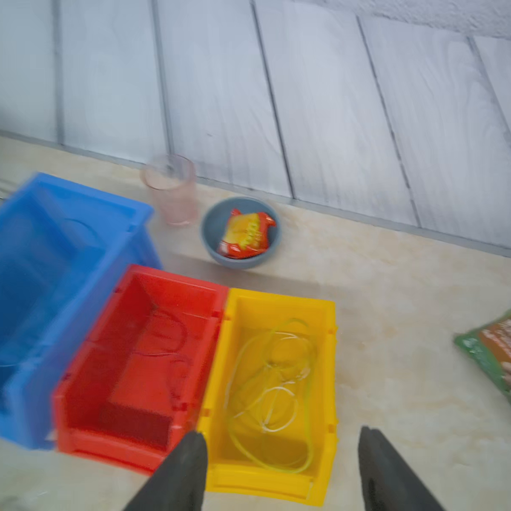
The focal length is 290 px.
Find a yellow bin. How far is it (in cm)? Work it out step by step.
Location: (325, 368)
Opposite edges: (207, 387), (335, 405)
Span in pixels = √((335 − 207)² + (405 − 387)²) = 129 px
True span ≈ 11.8 cm
Distance from the camera = focal length × true span / span in pixels = 290 × 11.8 / 129 = 26.5 cm
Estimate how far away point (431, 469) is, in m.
0.314
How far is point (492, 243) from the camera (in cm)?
47.2
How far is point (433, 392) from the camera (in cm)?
35.5
